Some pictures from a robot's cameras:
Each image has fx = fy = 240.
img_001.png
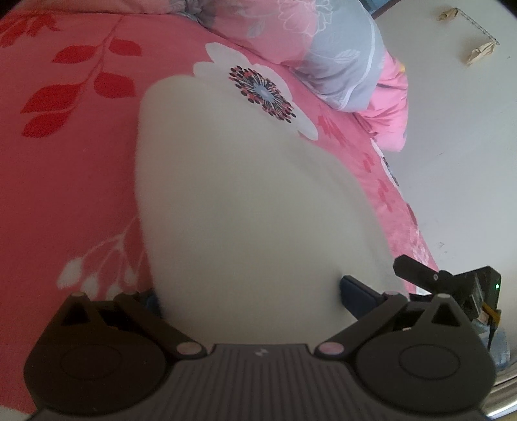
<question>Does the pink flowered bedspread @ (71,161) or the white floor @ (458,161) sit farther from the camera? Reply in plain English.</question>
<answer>The white floor is further.</answer>
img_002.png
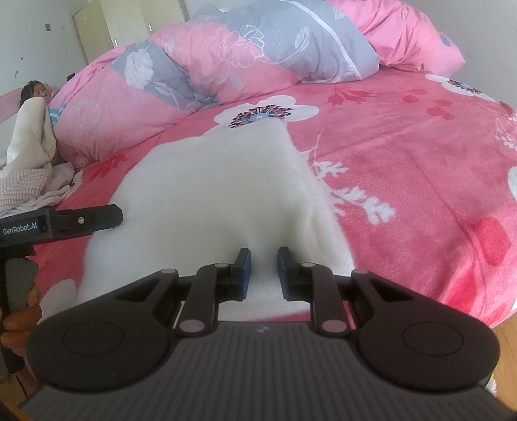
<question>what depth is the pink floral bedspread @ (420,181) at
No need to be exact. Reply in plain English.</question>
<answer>It's roughly 0.21 m from the lens.</answer>
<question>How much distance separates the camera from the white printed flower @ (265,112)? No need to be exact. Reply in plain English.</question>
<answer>About 0.50 m.</answer>
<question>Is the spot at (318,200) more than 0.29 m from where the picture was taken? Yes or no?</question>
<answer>No</answer>
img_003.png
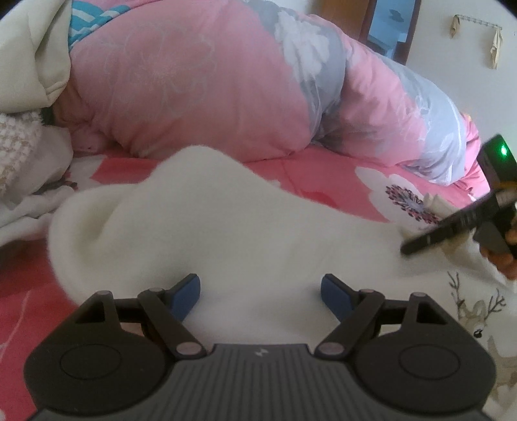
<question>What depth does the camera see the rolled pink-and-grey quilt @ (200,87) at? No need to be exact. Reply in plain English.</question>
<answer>Maybe 0.24 m.</answer>
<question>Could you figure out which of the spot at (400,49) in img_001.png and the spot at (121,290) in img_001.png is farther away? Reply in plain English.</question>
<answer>That would be the spot at (400,49) in img_001.png.</answer>
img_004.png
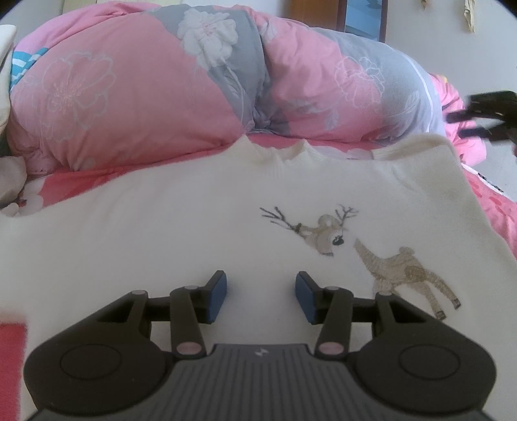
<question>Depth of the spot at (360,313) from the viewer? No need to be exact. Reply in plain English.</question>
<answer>I'd say 0.09 m.</answer>
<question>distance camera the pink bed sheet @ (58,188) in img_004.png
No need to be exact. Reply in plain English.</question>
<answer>The camera is 0.26 m from the pink bed sheet @ (58,188) in img_004.png.</answer>
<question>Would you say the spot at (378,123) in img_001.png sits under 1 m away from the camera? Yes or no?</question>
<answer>Yes</answer>
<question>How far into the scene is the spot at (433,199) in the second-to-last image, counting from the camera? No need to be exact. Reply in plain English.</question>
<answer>Its depth is about 0.36 m.</answer>
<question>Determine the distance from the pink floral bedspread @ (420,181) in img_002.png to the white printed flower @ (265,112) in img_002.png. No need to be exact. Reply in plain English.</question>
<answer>About 0.37 m, straight-line.</answer>
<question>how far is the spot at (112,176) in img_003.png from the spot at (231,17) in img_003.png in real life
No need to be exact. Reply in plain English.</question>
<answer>Around 0.26 m, point to point.</answer>
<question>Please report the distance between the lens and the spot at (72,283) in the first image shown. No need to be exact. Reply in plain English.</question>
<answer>I'd say 0.09 m.</answer>
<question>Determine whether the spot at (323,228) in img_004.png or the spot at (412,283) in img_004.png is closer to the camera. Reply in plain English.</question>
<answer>Pretty sure it's the spot at (412,283) in img_004.png.</answer>
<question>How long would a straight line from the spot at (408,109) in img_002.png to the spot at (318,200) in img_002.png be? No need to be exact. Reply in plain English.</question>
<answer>The distance is about 0.37 m.</answer>
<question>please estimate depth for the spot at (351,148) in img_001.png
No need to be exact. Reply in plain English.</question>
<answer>The depth is 0.52 m.</answer>
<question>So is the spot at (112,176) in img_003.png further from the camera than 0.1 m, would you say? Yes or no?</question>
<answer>Yes</answer>
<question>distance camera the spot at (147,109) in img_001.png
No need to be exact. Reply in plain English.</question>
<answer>0.14 m, roughly.</answer>
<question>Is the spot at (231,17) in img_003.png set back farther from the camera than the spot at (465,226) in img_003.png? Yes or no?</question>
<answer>Yes</answer>
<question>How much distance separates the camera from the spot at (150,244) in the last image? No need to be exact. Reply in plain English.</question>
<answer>Its depth is about 0.18 m.</answer>
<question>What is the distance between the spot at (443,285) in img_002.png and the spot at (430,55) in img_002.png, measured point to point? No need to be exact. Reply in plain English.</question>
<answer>Roughly 0.69 m in a straight line.</answer>
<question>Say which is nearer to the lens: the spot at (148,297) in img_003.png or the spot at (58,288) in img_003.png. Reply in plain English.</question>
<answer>Going with the spot at (148,297) in img_003.png.</answer>
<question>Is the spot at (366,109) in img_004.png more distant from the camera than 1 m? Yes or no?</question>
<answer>No</answer>
